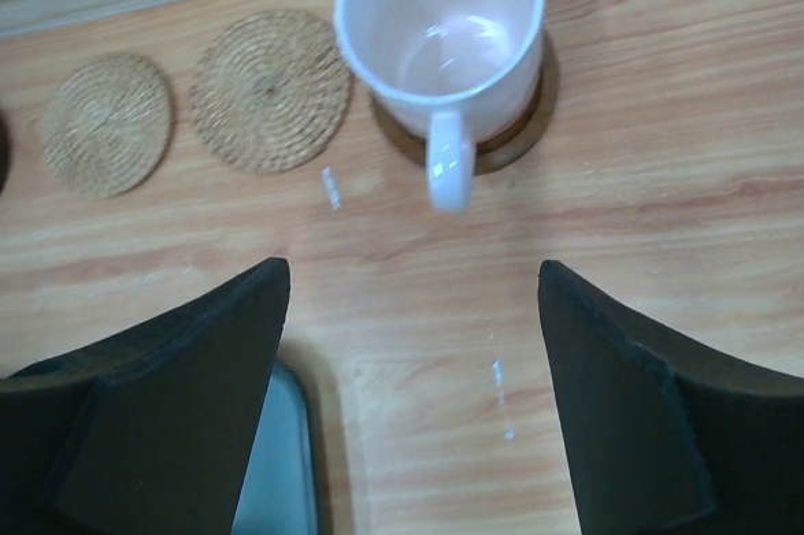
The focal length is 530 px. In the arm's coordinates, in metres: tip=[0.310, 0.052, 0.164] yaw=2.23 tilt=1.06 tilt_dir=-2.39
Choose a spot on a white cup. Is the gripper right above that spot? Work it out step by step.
White cup: at (440, 2)
Where the gripper would land: (469, 289)
Gap right in the image ≈ -0.008 m
Gap up in the image ≈ 0.145 m
Image right, in the arm's axes = (cos(yaw), sin(yaw)) = (cos(2.23), sin(2.23)) = (-0.612, 0.790)
Image up, in the arm's axes = (-sin(yaw), cos(yaw)) = (-0.790, -0.612)
Move = gap right × image right + gap up × image up = -0.008 × (-0.612, 0.790) + 0.145 × (-0.790, -0.612) = (-0.110, -0.095) m
New position = tip + move = (0.310, 0.052) + (-0.110, -0.095) = (0.200, -0.043) m
Distance to move = √((-0.110)² + (-0.095)²) = 0.145 m
Lined up (within 0.02 m)? 0.145 ≥ 0.02, so no
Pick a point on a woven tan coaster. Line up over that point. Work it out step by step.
Woven tan coaster: at (271, 81)
Where the gripper would land: (469, 289)
Gap right in the image ≈ -0.122 m
Gap up in the image ≈ 0.129 m
Image right, in the arm's axes = (cos(yaw), sin(yaw)) = (cos(2.23), sin(2.23)) = (-0.612, 0.790)
Image up, in the arm's axes = (-sin(yaw), cos(yaw)) = (-0.790, -0.612)
Move = gap right × image right + gap up × image up = -0.122 × (-0.612, 0.790) + 0.129 × (-0.790, -0.612) = (-0.027, -0.175) m
New position = tip + move = (0.310, 0.052) + (-0.027, -0.175) = (0.283, -0.123) m
Distance to move = √((-0.027)² + (-0.175)²) = 0.177 m
Lined up to begin with (within 0.02 m)? 0.177 ≥ 0.02, so no
